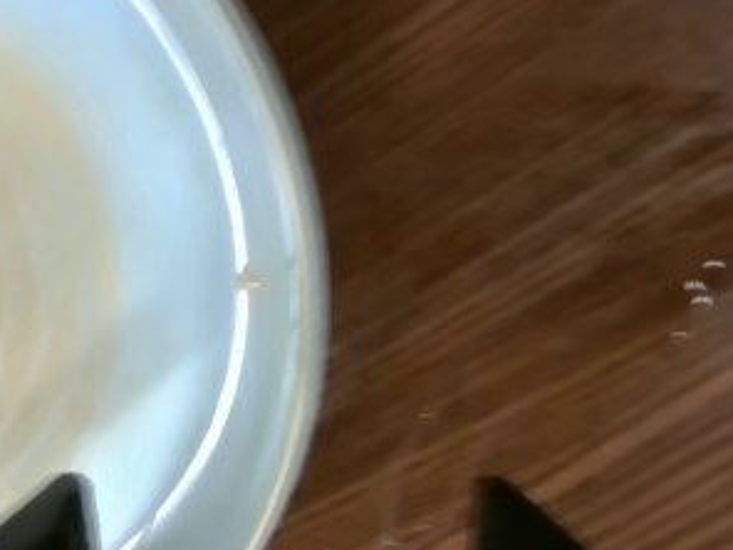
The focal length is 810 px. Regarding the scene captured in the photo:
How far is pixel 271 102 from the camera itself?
144 mm

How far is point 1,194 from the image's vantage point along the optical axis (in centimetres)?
14.9

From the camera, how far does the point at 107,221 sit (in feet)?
0.493

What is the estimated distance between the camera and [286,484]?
0.541 ft

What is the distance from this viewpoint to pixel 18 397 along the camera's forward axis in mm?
161

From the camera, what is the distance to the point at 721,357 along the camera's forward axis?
0.161 metres

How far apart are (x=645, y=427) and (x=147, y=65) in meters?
0.117

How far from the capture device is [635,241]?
0.507 feet

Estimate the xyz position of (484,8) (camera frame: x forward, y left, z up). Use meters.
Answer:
(0.143, -0.021, 0.047)

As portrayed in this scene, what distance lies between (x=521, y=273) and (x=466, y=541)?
5.7 centimetres

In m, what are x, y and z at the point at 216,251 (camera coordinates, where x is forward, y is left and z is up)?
(0.151, 0.029, 0.005)

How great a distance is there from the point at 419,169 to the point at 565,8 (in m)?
0.038

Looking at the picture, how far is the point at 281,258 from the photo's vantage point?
15.2cm

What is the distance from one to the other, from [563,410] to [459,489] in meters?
0.026

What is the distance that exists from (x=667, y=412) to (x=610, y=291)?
27 millimetres

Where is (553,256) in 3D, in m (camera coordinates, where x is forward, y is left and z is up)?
(0.155, -0.034, 0.004)

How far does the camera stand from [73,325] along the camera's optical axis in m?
0.157

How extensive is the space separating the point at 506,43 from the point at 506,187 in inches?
1.02
